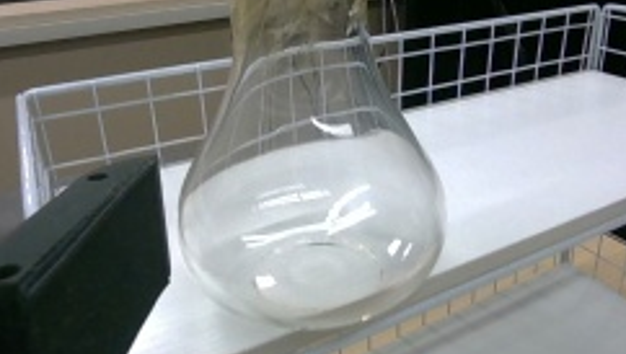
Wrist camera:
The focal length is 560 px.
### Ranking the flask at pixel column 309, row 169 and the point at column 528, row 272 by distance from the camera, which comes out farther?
The point at column 528, row 272.

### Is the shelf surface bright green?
No, the shelf surface is white.

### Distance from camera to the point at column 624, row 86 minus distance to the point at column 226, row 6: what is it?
-1090 millimeters.

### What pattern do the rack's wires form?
The wires form a grid of rectangular openings.

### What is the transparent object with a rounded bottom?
It is a clear glass flask.

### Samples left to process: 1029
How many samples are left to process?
1029 samples

